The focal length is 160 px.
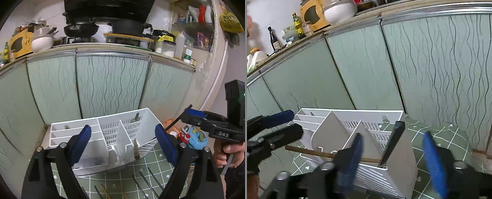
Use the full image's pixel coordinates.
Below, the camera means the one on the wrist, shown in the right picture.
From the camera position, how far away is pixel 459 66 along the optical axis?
0.47 meters

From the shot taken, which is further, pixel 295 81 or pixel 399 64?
pixel 295 81

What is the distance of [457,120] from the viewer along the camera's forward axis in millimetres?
604

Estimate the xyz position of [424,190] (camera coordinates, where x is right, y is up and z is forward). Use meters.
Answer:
(0.108, -0.190, 0.266)

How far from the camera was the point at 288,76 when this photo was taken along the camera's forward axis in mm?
782

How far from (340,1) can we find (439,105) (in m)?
0.71

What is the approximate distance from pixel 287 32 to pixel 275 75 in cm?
67.8

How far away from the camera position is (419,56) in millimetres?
555

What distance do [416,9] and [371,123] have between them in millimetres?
425

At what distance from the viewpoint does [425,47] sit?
51.7cm

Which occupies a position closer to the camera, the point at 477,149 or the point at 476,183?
the point at 476,183

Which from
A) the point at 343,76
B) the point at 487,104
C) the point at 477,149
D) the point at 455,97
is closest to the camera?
the point at 487,104

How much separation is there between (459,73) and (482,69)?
8.8cm

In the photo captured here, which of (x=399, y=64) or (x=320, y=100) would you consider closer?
(x=399, y=64)

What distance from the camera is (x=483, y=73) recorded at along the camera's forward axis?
0.41 meters

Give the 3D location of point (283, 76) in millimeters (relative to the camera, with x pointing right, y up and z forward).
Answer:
(-478, 126, 758)

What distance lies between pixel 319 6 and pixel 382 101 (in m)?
0.87

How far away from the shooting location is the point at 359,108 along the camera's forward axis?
1147mm

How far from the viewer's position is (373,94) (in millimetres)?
909

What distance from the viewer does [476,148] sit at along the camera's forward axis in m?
0.60

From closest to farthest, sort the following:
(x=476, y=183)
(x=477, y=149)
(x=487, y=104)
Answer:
(x=476, y=183)
(x=487, y=104)
(x=477, y=149)

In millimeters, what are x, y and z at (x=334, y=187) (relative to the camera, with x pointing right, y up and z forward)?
(-20, -46, 72)

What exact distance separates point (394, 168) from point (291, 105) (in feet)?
2.61
